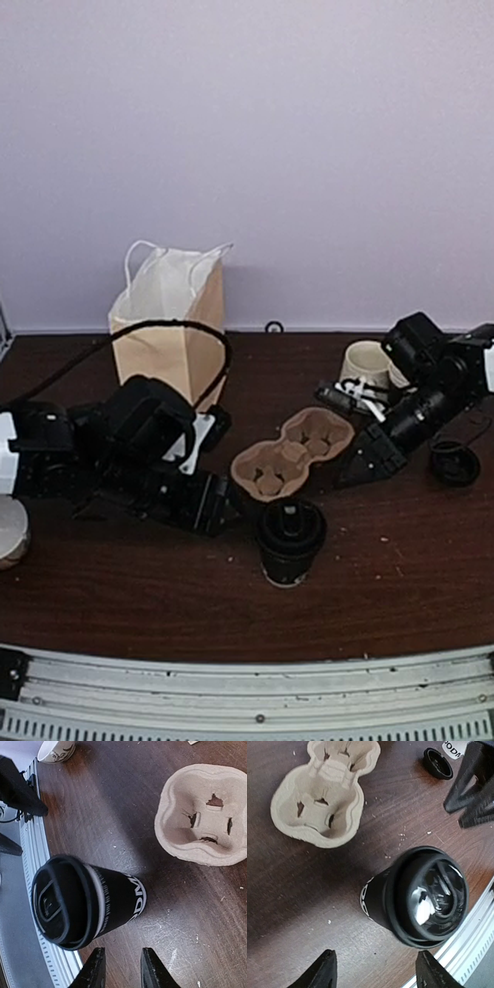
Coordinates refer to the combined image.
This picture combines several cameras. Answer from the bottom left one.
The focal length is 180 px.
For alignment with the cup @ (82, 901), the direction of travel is left.
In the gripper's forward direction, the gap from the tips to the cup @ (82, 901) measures 4.3 cm.
